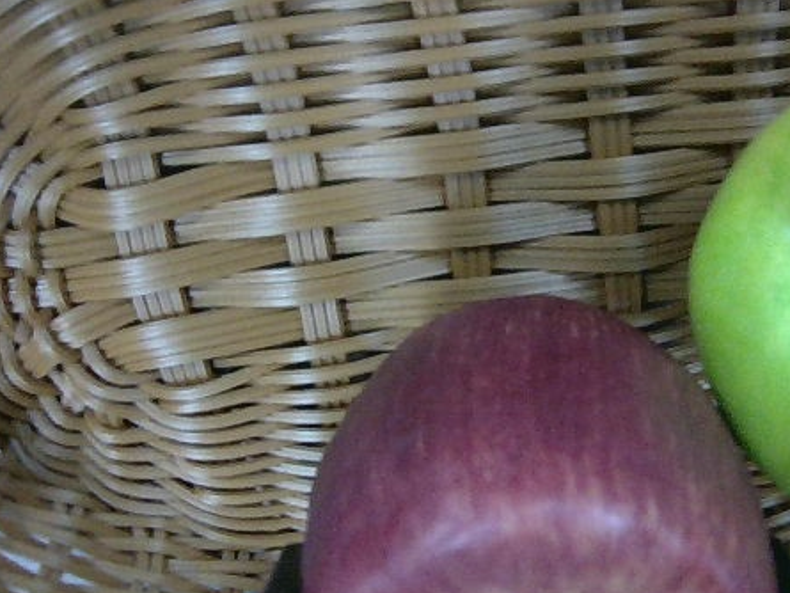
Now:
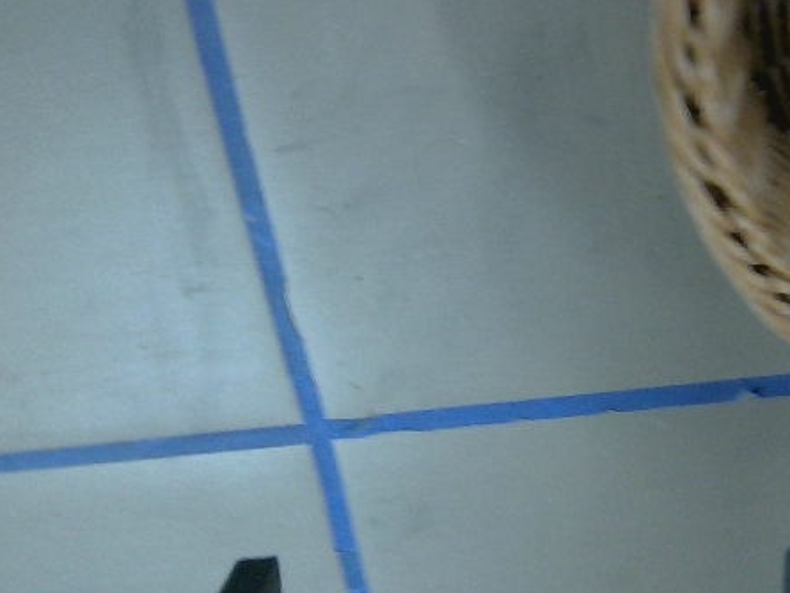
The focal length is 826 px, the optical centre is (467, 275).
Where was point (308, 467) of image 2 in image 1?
out of view
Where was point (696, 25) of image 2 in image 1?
out of view
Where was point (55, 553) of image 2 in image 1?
out of view
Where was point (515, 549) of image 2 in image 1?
out of view
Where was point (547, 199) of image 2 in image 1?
out of view
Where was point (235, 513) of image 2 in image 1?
out of view
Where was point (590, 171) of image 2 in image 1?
out of view
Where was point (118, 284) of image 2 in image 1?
out of view
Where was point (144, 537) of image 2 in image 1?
out of view
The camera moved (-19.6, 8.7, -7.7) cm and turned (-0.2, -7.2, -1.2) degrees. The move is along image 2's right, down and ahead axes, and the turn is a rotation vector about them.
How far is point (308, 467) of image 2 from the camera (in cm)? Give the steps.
Same point in image 1: out of view, so can't triangulate
Depth ≈ 35.0 cm
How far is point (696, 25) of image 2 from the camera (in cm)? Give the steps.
Same point in image 1: out of view, so can't triangulate
Depth ≈ 21.5 cm
